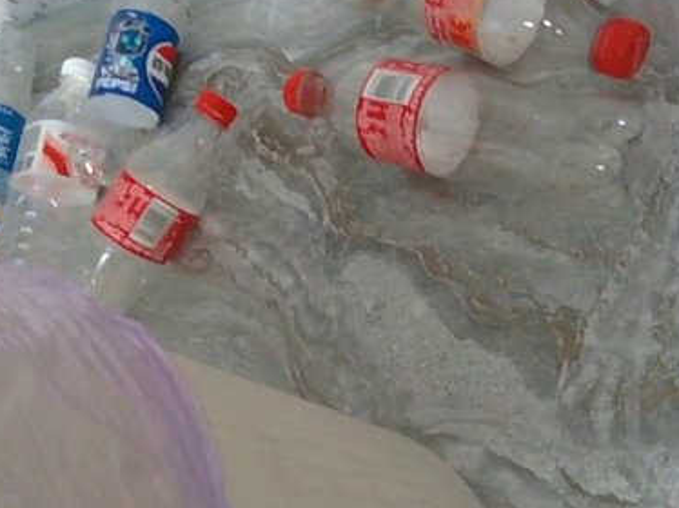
1. Gust hitting the red cap at x=619, y=49 on its outward-facing side: would it move right or left in the photo?
Left.
2. Tapping the red cap at x=619, y=49 on its left edge sends it which way, toward the centre or away from the centre of the image?
Away from the centre.
